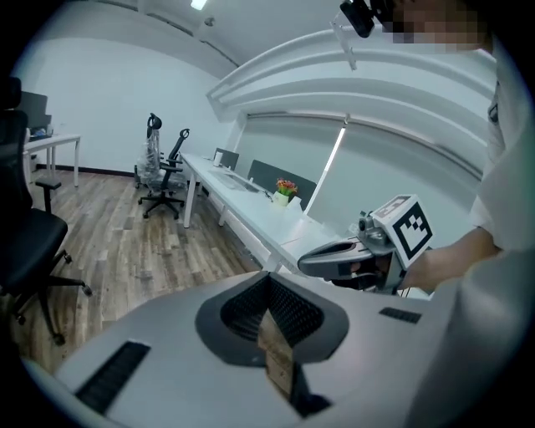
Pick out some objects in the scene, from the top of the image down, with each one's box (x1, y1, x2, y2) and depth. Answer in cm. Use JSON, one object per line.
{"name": "black office chair", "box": [138, 125, 190, 220], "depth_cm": 146.2}
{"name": "gray desk divider", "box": [214, 148, 239, 171], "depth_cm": 167.1}
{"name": "white desk", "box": [182, 154, 338, 271], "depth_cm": 54.0}
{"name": "gray desk divider", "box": [247, 160, 317, 210], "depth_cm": 122.4}
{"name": "potted red flower", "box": [273, 178, 298, 206], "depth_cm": 92.2}

